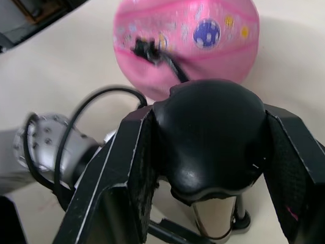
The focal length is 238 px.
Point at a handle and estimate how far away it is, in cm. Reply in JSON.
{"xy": [208, 134], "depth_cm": 7.3}
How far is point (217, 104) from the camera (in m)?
0.080
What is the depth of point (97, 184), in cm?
5.7
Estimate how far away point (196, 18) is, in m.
0.222
